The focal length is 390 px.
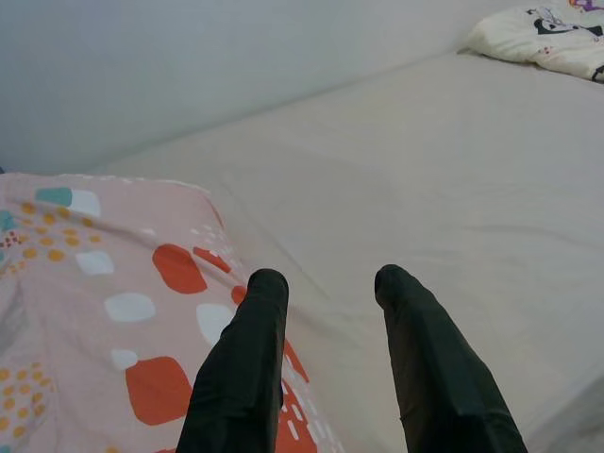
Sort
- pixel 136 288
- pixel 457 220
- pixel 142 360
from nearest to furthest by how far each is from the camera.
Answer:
pixel 142 360 → pixel 136 288 → pixel 457 220

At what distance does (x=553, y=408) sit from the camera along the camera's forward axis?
402mm

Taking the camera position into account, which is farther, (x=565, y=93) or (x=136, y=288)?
(x=565, y=93)

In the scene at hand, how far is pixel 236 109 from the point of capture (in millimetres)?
909

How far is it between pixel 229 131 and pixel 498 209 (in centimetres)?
57.9

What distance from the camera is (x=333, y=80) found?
3.276 ft

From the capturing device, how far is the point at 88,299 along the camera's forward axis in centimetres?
34.7

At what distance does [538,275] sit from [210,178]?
57.5 centimetres

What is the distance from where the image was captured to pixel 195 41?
0.80 m

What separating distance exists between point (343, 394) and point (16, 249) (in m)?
0.37

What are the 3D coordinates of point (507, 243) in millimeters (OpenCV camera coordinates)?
(296, 26, 566)

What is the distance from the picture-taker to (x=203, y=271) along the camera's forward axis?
42.6cm

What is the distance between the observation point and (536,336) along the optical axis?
1.500ft

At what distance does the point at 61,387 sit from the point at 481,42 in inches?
49.48

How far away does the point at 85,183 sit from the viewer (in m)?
0.50

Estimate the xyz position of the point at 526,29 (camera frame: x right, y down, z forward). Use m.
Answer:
(0.624, -0.558, 1.089)

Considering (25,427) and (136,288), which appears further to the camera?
(136,288)

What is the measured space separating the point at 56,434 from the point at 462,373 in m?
0.29

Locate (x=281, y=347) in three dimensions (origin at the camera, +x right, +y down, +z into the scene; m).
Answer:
(-0.005, 0.027, 0.085)

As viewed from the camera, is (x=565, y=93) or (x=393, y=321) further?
(x=565, y=93)

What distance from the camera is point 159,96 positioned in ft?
2.67

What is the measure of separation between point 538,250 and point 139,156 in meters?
0.77

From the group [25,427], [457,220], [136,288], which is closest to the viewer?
[25,427]
